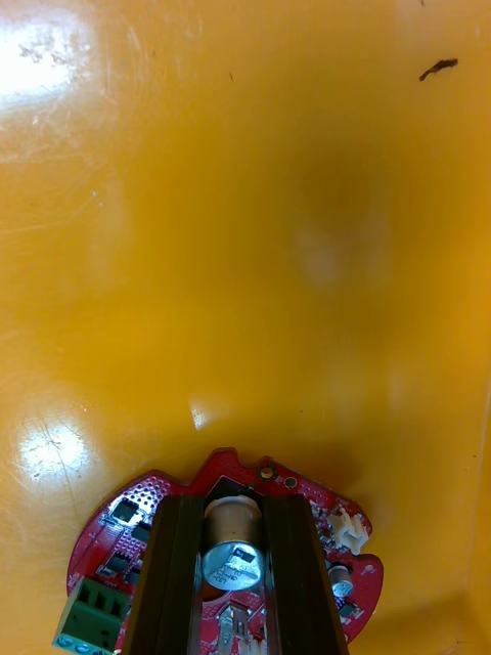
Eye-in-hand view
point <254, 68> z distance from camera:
2.8 inches
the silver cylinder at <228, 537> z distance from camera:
3.6 inches
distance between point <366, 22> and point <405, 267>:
1.9 inches
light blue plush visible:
No
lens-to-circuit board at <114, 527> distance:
4.1 inches
